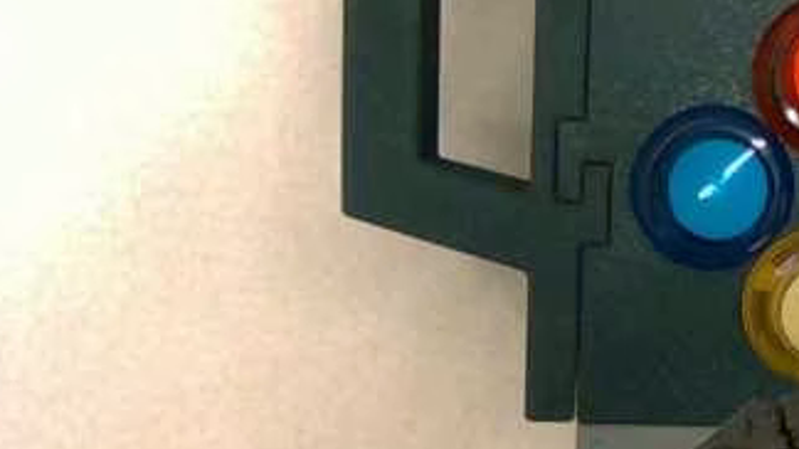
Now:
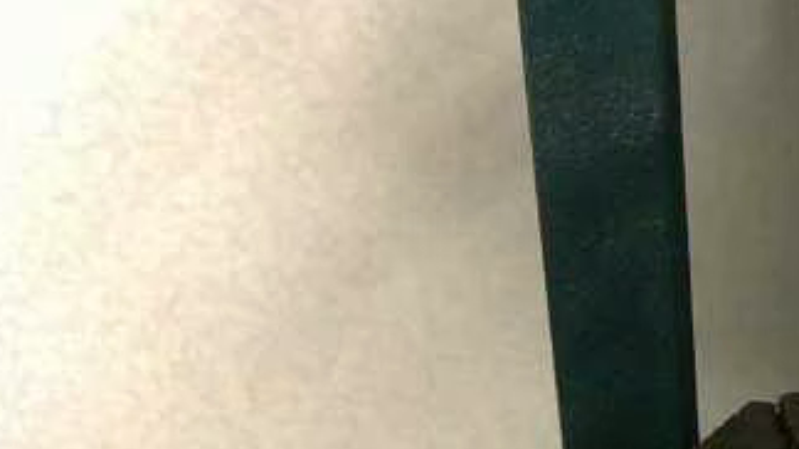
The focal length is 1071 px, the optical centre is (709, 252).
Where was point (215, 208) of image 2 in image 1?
[153, 58]
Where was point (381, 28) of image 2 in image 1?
out of view
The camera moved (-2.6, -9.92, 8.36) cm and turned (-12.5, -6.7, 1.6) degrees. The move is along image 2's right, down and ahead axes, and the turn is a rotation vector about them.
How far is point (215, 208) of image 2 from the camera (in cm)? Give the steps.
Same point in image 1: (153, 58)
Lens distortion: small
Corrected for the turn = (153, 58) rotated by (12.5, 6.7, -1.6) degrees = (266, -165)
Shift in y = -165 - 208 = -373 px
Pixels from centre = -165 - 252 = -417 px
Depth = (focal length × move down - pixels from centre × move ahead) / shift = (1071 × (-9.92) - (-417) × 8.36) / (-373) = (-10624.32 - (-3486.12)) / (-373) = -7138.2 / (-373) = 19.1 cm
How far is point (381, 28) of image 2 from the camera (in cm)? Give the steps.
Same point in image 1: out of view, so can't triangulate
Depth ≈ 17.9 cm
